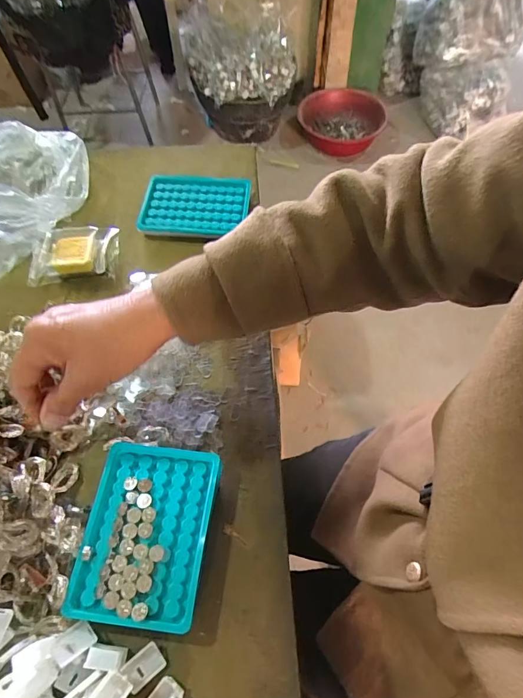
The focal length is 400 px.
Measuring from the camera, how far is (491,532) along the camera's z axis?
0.20m

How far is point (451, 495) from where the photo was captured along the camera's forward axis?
21.7cm

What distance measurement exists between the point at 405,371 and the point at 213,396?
2.807ft

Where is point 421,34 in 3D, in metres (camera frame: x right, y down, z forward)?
(0.614, -1.199, 1.615)

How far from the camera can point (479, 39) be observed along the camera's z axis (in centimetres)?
150.3

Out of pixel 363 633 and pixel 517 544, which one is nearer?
pixel 517 544

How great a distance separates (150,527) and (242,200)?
0.39 meters

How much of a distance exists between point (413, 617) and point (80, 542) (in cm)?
28.7

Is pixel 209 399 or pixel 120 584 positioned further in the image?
pixel 209 399

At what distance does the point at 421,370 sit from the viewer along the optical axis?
1.12m

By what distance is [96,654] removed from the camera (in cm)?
27.3

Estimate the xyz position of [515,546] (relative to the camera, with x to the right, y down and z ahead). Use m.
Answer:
(0.124, 0.097, 0.190)

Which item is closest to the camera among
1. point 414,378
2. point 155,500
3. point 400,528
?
point 155,500

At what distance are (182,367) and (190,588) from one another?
19.9 centimetres

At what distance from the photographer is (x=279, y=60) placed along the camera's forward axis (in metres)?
1.55

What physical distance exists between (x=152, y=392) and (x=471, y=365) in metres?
0.98

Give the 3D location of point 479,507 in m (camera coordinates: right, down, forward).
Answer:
(0.112, 0.082, 0.202)

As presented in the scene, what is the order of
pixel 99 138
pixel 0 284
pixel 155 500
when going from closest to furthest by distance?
pixel 155 500
pixel 0 284
pixel 99 138

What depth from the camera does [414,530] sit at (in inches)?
13.86

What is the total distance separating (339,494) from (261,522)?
0.601ft

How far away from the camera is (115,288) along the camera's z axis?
0.46 meters

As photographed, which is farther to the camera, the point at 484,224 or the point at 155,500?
the point at 155,500

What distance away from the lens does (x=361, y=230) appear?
0.974 feet
